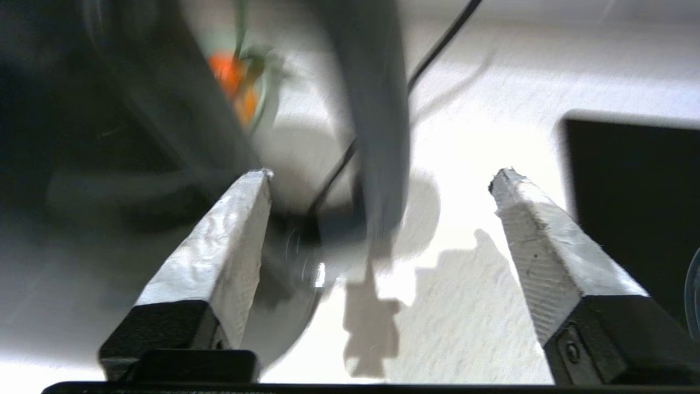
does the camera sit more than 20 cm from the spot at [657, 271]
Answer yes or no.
Yes
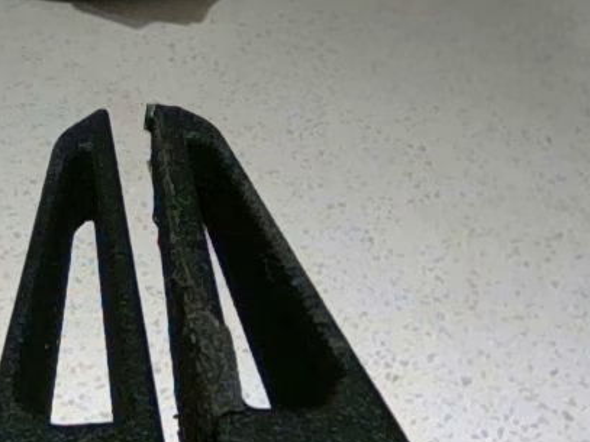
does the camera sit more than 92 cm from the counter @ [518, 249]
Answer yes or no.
No
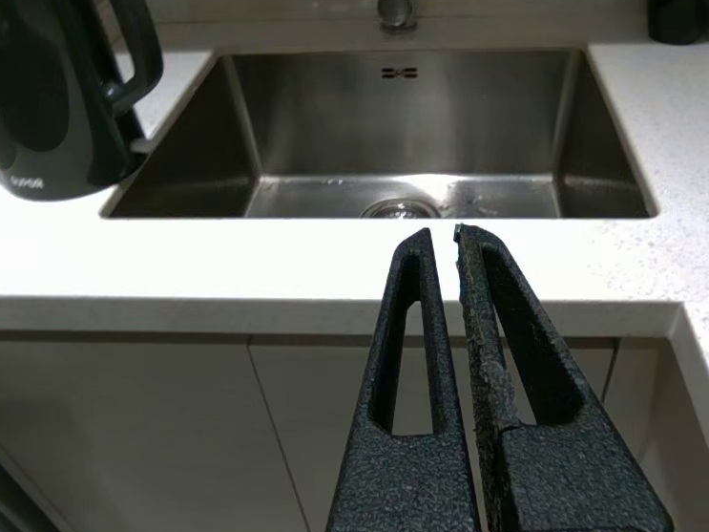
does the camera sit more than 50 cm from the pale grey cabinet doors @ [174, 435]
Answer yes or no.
Yes
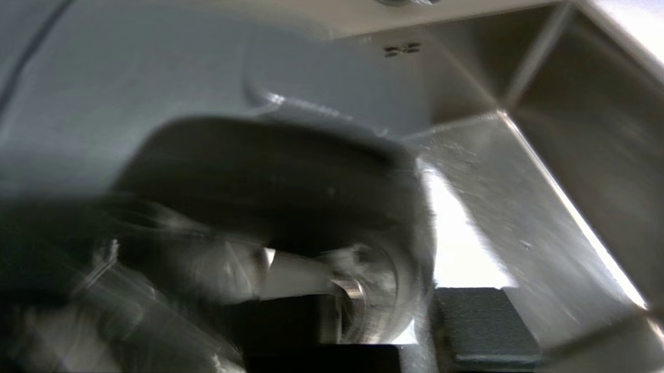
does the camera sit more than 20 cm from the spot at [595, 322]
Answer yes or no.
Yes
